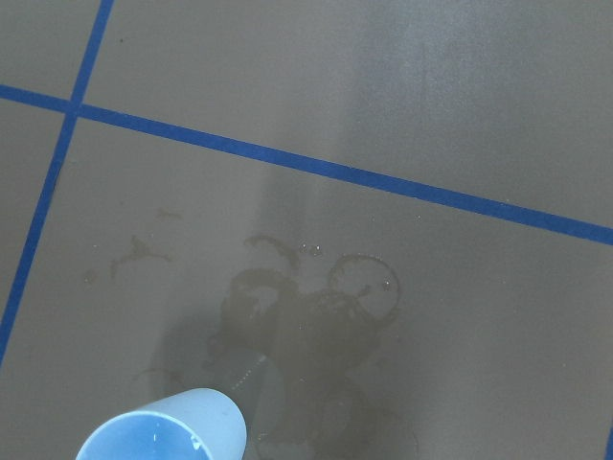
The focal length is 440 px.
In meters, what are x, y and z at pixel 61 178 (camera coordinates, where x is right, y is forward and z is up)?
(-0.176, 0.317, 0.036)

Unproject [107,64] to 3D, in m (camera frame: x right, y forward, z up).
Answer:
(-0.144, 0.319, 0.118)

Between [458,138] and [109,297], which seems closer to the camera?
[458,138]

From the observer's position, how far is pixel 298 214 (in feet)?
0.96

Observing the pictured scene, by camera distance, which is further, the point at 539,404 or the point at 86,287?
the point at 86,287

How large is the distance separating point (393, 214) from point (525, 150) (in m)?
0.09

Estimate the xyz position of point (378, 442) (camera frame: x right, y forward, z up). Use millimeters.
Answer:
(45, 276, -134)

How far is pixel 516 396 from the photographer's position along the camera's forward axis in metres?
0.27

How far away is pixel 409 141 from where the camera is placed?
0.944ft

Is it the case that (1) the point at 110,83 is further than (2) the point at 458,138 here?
Yes

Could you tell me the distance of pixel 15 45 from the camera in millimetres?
330

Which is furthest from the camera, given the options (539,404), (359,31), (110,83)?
(110,83)

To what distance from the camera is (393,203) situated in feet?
0.94

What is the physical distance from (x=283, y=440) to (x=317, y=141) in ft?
0.64

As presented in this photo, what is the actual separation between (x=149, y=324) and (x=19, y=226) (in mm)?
122

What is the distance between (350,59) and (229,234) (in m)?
0.14

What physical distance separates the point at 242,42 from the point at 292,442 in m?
0.27

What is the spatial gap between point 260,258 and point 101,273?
0.373 feet

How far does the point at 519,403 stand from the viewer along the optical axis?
268 millimetres

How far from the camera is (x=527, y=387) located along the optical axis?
26.8cm

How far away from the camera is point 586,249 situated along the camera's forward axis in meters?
0.27

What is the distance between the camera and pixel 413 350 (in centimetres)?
27.8

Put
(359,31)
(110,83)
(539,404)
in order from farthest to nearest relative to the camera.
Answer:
(110,83)
(359,31)
(539,404)
